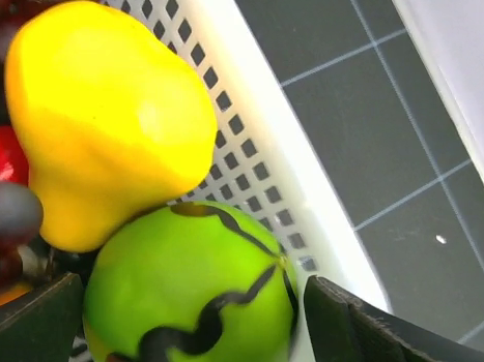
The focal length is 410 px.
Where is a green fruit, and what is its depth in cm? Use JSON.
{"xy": [191, 302], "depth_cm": 11.9}
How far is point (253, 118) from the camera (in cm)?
14.8
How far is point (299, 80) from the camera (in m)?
0.272
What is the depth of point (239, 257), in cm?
12.5
